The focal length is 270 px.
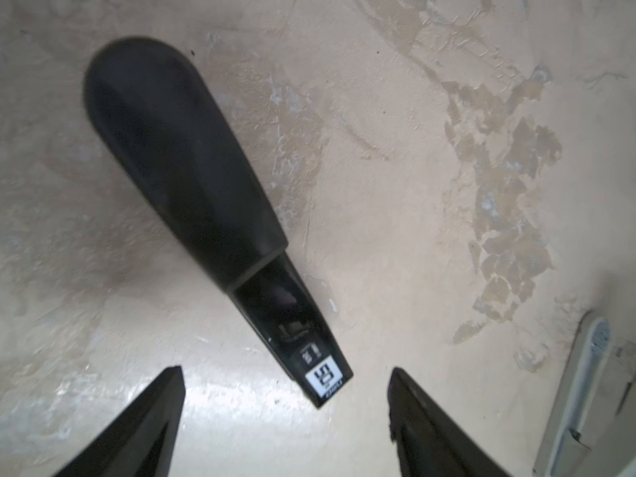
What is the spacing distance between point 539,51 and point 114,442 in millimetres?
317

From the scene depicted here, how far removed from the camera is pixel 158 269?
0.117 m

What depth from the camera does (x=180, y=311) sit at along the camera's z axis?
12.4 cm

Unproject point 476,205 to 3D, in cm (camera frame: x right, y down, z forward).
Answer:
(11.1, -2.3, 20.7)

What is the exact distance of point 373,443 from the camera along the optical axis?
0.189m

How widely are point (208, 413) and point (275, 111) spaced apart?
15.1cm

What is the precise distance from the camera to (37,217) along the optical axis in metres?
0.095

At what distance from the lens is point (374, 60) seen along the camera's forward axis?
0.156m

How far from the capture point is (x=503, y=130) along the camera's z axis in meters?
0.211

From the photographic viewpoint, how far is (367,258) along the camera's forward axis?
6.67 inches

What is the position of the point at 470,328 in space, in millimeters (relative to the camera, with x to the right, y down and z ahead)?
(112, 63, 219)

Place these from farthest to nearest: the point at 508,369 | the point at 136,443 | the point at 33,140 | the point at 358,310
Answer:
the point at 508,369, the point at 358,310, the point at 33,140, the point at 136,443

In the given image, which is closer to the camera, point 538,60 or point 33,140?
point 33,140

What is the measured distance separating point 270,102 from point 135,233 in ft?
0.289

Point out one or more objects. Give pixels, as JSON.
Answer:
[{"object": "black stapler", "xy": [186, 165]}]

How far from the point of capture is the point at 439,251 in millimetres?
196

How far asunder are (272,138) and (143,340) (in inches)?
4.41

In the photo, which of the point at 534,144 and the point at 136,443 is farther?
the point at 534,144
